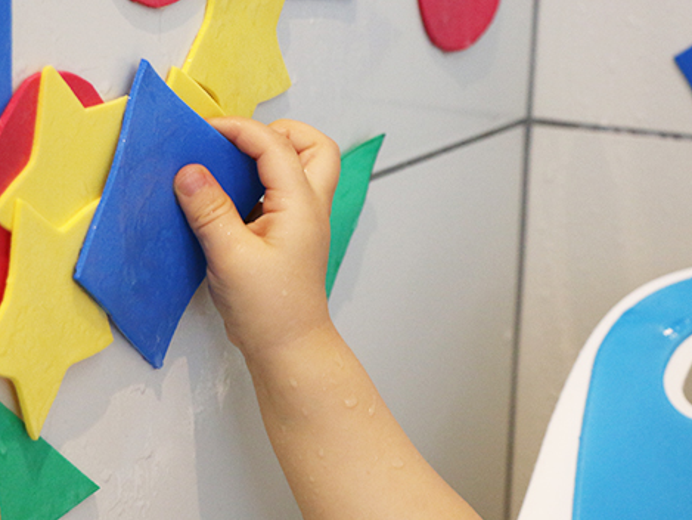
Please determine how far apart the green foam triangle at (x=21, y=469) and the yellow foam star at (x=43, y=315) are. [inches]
2.0 in
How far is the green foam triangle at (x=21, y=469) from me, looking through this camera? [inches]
15.7 in
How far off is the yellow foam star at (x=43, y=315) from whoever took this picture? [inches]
15.4 in
